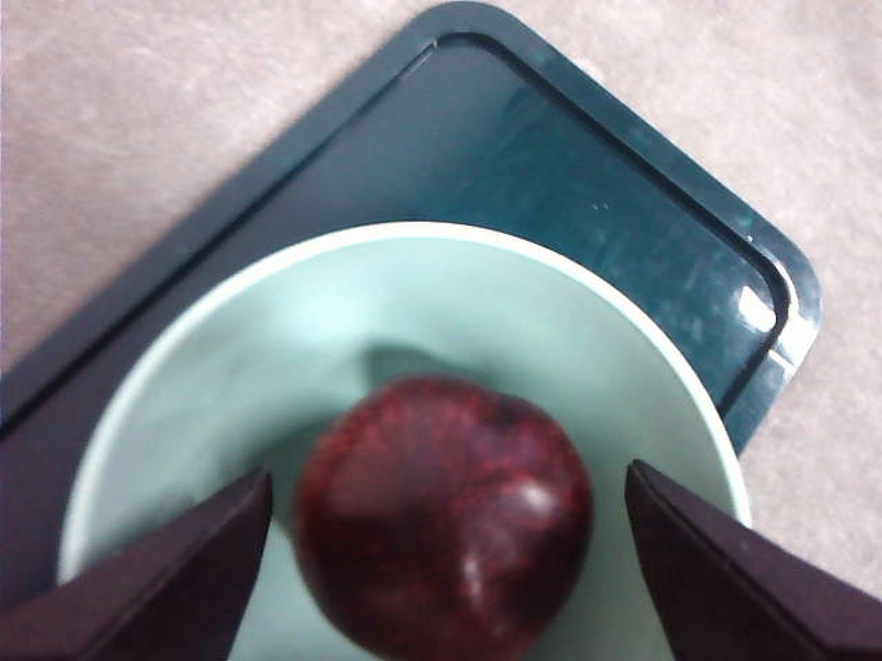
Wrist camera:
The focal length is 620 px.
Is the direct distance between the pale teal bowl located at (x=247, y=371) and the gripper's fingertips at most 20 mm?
No
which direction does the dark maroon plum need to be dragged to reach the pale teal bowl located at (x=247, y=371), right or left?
Left
